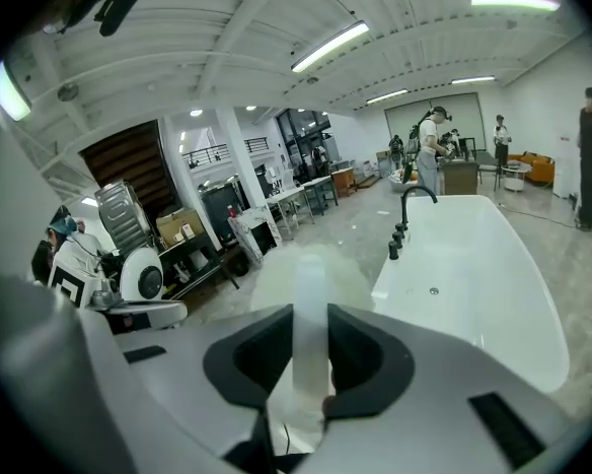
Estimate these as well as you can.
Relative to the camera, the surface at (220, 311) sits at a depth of 1.6 m.
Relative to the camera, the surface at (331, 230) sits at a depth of 2.5 m.
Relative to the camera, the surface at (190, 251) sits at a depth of 1.6 m.
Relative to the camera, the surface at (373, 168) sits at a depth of 4.8 m.
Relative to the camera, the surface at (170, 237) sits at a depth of 1.7 m.
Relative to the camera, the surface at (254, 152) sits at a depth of 7.5 m.
